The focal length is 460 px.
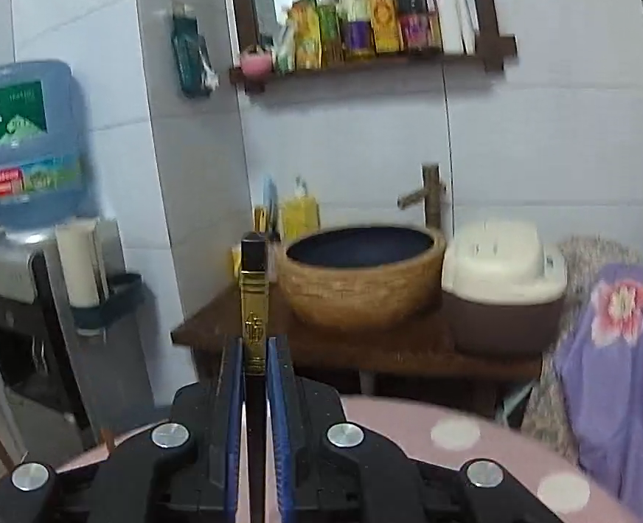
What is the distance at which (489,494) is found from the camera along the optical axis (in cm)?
6.6

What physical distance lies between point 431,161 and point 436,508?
45.55 inches

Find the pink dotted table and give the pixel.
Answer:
(512, 465)

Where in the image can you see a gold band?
(254,317)

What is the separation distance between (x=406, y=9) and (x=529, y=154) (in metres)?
0.475

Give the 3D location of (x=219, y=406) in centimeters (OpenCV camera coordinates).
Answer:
(-2.0, 3.0, 8.8)

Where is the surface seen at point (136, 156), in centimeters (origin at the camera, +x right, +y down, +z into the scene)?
(-42.0, -23.8, 95.3)

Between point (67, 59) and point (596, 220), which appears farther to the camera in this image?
point (596, 220)

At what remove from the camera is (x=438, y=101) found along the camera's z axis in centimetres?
109.4

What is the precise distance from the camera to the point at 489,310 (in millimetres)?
718

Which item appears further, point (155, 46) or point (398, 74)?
point (398, 74)

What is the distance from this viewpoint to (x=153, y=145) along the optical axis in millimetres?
931

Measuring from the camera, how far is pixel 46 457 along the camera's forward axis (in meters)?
1.033

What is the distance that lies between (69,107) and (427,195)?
0.886 metres

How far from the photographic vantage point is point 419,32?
3.080 feet

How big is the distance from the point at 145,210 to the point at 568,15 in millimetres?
1168

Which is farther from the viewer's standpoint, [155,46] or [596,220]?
[596,220]

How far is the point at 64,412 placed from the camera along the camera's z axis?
3.040ft

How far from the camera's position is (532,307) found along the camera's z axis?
0.693 meters
